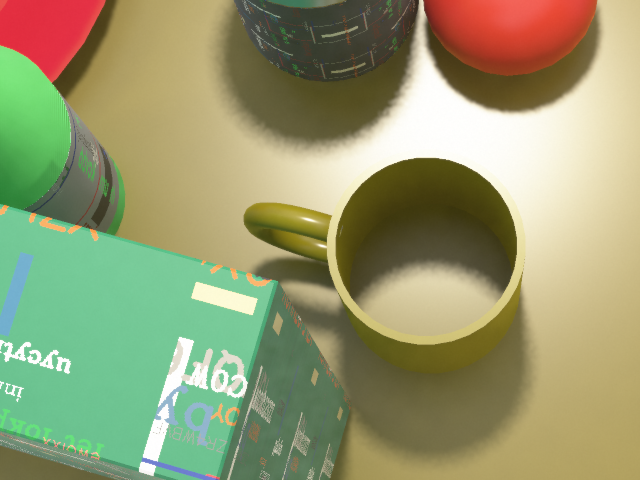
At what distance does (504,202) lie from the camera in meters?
0.71

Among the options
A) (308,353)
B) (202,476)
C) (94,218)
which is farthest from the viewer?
(94,218)

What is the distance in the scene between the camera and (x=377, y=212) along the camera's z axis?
0.78 m

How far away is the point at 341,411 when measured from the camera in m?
0.75

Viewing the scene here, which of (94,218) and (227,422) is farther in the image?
(94,218)

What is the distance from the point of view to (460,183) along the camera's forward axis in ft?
2.45

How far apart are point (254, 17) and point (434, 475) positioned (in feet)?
0.63

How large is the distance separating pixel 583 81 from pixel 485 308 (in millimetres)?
101

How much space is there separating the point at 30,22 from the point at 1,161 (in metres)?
0.17

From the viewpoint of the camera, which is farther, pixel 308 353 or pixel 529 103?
pixel 529 103

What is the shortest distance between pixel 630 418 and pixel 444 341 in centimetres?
11.4

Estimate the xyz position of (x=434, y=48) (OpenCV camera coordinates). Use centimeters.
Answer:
(4.7, -7.8, 81.2)

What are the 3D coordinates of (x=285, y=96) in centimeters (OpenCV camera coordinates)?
(-1.4, -5.8, 81.3)

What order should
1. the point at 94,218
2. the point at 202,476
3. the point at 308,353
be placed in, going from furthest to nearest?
the point at 94,218, the point at 308,353, the point at 202,476

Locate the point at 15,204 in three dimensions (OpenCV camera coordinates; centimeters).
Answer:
(-10.5, -1.2, 68.8)

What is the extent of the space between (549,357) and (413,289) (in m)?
0.06

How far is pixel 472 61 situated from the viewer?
2.537ft

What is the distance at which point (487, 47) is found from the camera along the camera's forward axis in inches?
29.95

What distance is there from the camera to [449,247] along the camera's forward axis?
31.20 inches

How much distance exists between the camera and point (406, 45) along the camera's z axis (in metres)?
0.81

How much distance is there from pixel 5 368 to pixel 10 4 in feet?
1.17

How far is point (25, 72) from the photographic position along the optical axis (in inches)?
26.62
